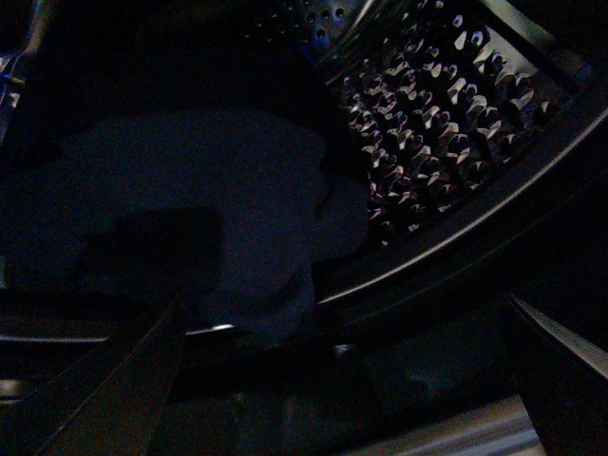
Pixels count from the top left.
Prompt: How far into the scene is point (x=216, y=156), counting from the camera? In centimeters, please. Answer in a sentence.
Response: Point (x=216, y=156) is at a depth of 20.7 centimeters.

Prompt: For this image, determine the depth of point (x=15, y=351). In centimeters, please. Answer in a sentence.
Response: The distance from the camera to point (x=15, y=351) is 18.3 centimeters.

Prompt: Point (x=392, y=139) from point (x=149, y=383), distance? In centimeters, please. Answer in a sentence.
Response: Between point (x=392, y=139) and point (x=149, y=383), the distance is 35.2 centimeters.

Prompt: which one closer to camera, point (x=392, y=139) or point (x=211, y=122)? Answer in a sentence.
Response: Between point (x=392, y=139) and point (x=211, y=122), the one closer to the camera is point (x=211, y=122).

